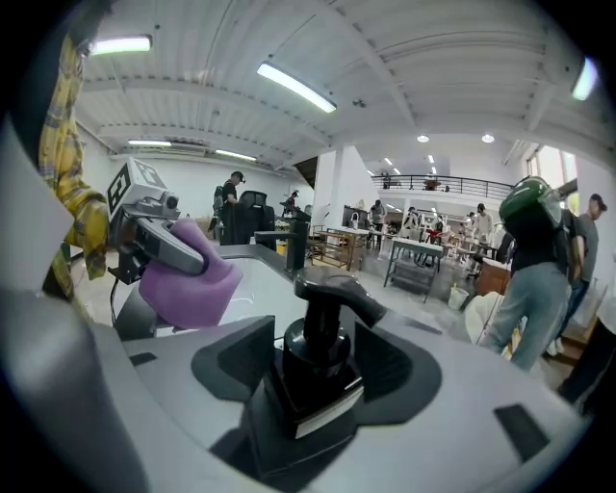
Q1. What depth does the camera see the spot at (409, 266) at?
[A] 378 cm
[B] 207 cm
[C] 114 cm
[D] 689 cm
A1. B

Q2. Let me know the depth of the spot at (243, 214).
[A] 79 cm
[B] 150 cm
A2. B

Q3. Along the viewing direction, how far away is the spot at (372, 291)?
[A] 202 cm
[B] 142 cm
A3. A

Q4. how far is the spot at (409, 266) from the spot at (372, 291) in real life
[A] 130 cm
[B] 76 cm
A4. B

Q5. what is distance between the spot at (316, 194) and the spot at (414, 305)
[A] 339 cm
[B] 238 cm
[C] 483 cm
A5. A

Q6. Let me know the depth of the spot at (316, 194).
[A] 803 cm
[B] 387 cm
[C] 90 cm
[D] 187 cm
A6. B

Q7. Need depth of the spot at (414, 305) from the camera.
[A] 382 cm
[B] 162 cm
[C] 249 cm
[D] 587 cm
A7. B

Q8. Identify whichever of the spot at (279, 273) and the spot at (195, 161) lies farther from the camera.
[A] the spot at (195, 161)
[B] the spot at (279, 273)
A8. A

